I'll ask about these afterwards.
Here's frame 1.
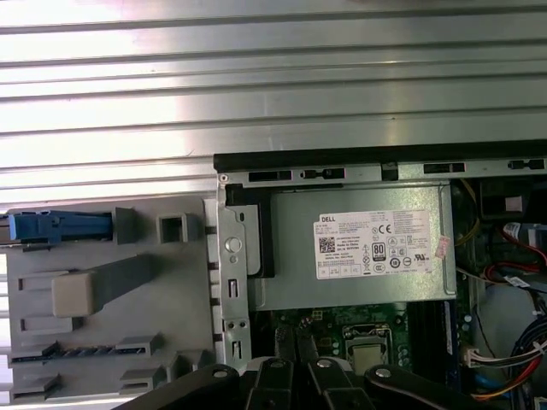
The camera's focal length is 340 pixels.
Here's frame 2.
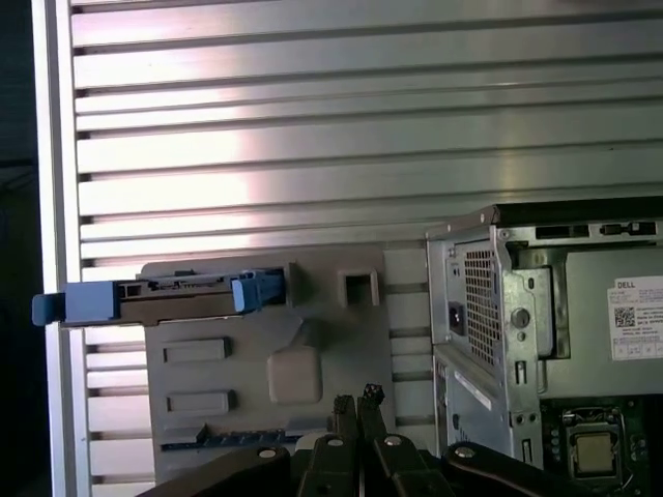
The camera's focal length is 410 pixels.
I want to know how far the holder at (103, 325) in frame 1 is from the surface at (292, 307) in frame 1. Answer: Just about 9.9 inches.
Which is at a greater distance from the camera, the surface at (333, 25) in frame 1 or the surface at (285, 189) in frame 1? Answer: It would be the surface at (333, 25) in frame 1.
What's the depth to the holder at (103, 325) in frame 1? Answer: The holder at (103, 325) in frame 1 sits about 14.3 inches away.
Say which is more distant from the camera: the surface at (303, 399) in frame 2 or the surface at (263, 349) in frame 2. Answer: The surface at (263, 349) in frame 2 is farther.
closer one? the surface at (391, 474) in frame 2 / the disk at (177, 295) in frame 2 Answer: I'd say the surface at (391, 474) in frame 2.
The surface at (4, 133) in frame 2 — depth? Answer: Estimated at 48.5 inches.
